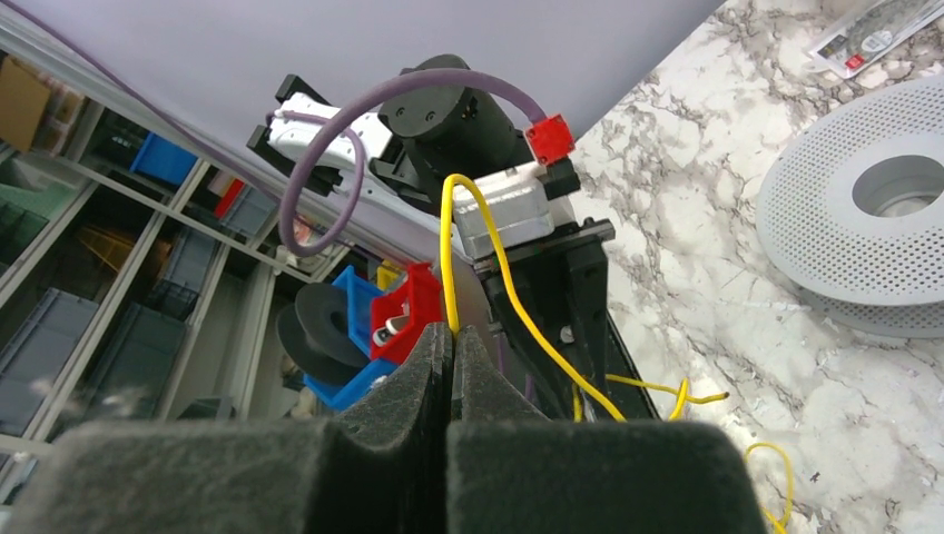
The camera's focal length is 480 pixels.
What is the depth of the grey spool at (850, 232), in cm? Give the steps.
Real size: about 19.3 cm
Edge pixels: (850, 102), (850, 325)
Apparent size = 325 - 102 = 223 px
Depth = focal length * real size / apparent size = 480 * 19.3 / 223 = 41.5 cm
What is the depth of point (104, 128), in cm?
210.5
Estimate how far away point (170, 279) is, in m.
2.185
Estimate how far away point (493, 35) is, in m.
0.730
